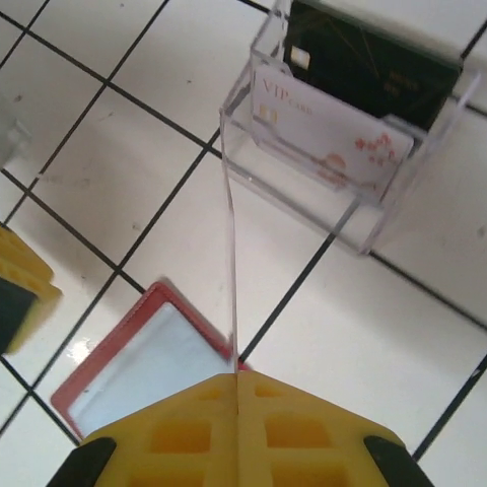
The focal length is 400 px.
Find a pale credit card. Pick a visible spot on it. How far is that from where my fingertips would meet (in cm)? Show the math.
Where the fingertips would meet: pixel (236, 395), depth: about 9.3 cm
Pale credit card: pixel (342, 144), depth: about 20.3 cm
Ahead = object depth - fingertip depth = 20.3 - 9.3 = 11.0 cm
Right of the fingertips: about 5.6 cm
Down from the fingertips: about -8.7 cm
Total distance = sqrt(ahead^2 + right^2 + down^2) = sqrt(11.0^2 + 5.6^2 + (-8.7)^2) = 15.1 cm
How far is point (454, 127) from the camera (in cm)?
22.4
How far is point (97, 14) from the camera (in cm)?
30.9
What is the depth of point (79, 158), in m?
0.29
